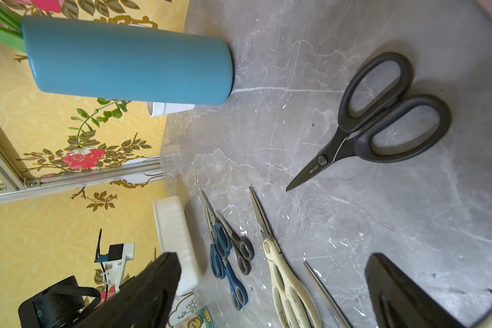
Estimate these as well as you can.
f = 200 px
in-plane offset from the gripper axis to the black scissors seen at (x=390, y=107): right by 0.09 metres / up by 0.05 metres
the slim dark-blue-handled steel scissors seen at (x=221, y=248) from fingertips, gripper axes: left by 0.10 metres / down by 0.29 metres / forward by 0.24 metres
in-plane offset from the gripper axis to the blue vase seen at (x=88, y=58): left by 0.19 metres / up by 0.07 metres
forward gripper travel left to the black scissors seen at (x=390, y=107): 0.09 metres
